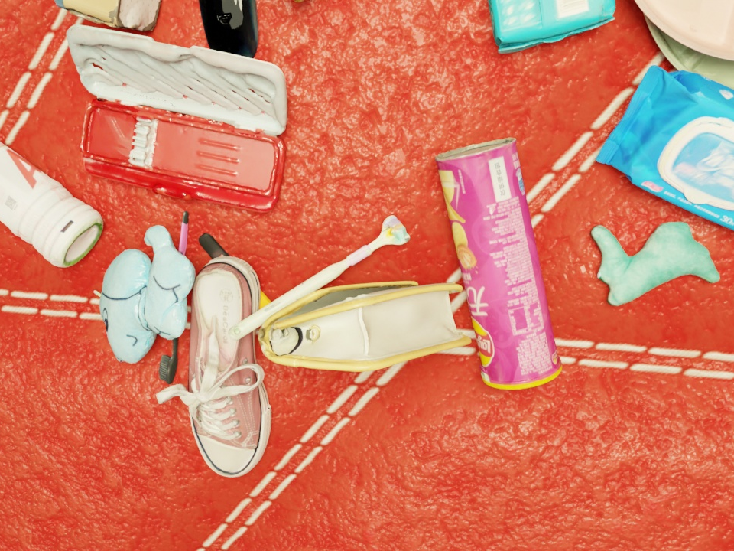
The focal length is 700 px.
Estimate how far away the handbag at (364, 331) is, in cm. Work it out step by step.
Opposite edges: (257, 337), (454, 321)
Actual size across the line of sight ≈ 17.3 cm
Apparent size = √((454 - 257)² + (337 - 321)²) = 198 px
Distance = focal length × actual size / apparent size = 700 × 17.3 / 198 = 61.2 cm
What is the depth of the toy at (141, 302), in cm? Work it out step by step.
Opposite edges: (147, 229), (146, 353)
Actual size across the line of sight ≈ 12.1 cm
Apparent size = √((147 - 146)² + (353 - 229)²) = 124 px
Distance = focal length × actual size / apparent size = 700 × 12.1 / 124 = 68.3 cm
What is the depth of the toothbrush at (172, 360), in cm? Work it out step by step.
Opposite edges: (189, 217), (166, 382)
Actual size across the line of sight ≈ 17.1 cm
Apparent size = √((189 - 166)² + (382 - 217)²) = 167 px
Distance = focal length × actual size / apparent size = 700 × 17.1 / 167 = 71.7 cm
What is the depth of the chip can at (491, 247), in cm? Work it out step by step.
Opposite edges: (474, 144), (524, 389)
Actual size across the line of sight ≈ 22.0 cm
Apparent size = √((524 - 474)² + (389 - 144)²) = 250 px
Distance = focal length × actual size / apparent size = 700 × 22.0 / 250 = 61.6 cm
